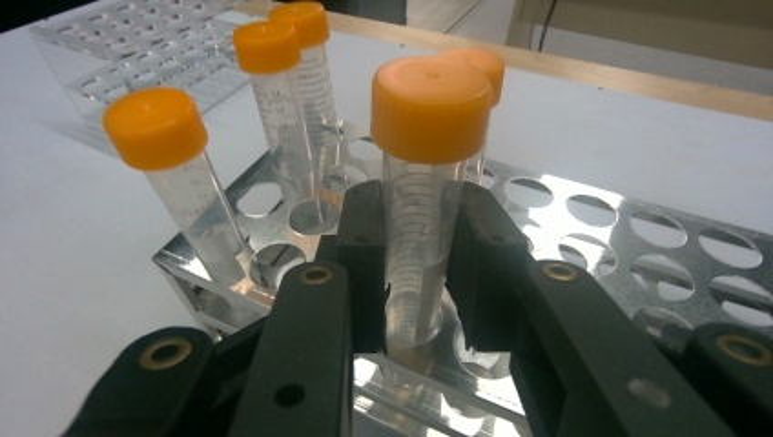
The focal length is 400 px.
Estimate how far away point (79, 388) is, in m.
0.172
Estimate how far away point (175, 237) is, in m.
0.138
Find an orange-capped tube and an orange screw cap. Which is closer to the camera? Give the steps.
Orange-capped tube: pixel (431, 91), depth ~ 6.4 cm
Orange screw cap: pixel (267, 46), depth ~ 12.4 cm
Comparison: 6.4 < 12.4
Closer: orange-capped tube
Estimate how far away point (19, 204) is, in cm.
24.9
